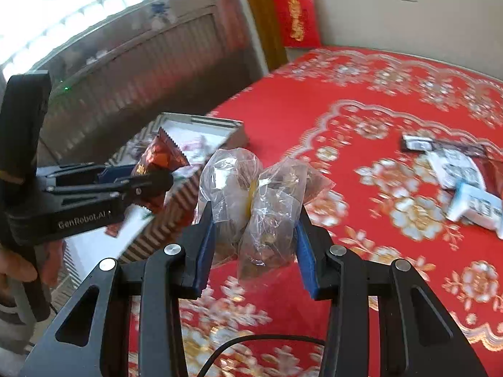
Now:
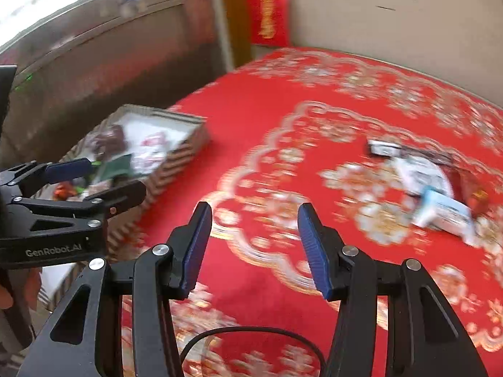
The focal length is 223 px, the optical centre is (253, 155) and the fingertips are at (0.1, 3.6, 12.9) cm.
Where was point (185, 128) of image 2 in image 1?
[222, 133]
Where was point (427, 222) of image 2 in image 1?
[460, 216]
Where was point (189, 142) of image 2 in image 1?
[227, 146]
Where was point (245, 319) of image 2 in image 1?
[277, 313]
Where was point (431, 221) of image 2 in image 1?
[464, 215]
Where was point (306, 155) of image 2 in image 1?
[341, 153]
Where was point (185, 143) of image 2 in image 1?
[223, 146]
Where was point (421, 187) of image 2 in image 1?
[454, 181]
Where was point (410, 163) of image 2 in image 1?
[443, 156]
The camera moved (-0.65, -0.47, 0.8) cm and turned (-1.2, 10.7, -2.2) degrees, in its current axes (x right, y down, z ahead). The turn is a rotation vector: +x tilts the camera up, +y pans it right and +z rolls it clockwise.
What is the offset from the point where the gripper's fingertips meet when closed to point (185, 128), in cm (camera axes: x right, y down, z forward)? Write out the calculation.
In image 1: (222, 133)
Lens distortion: small
Corrected for the turn = (222, 133) rotated by (1.2, -10.7, 2.2) degrees = (179, 125)
Shift in x = 179 − 185 = -6 px, too small to triangulate
Estimated depth ≈ 33.4 cm
Right of the camera ≈ -10.6 cm
Down from the camera ≈ -4.2 cm
Offset = (right, down, depth) − fingertips = (-10.6, -4.2, 33.4) − (0.1, 3.6, 12.9) = (-10.7, -7.8, 20.5) cm
Would the fingertips close on that exact spot? no
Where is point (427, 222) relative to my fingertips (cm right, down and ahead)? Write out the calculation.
In image 1: (460, 216)
Lens distortion: too large to triangulate
Estimated depth ≈ 17.2 cm
Right of the camera ≈ 18.1 cm
Down from the camera ≈ 6.9 cm
Offset = (right, down, depth) − fingertips = (18.1, 6.9, 17.2) − (0.1, 3.6, 12.9) = (18.0, 3.3, 4.3) cm
Would the fingertips close on that exact spot? no
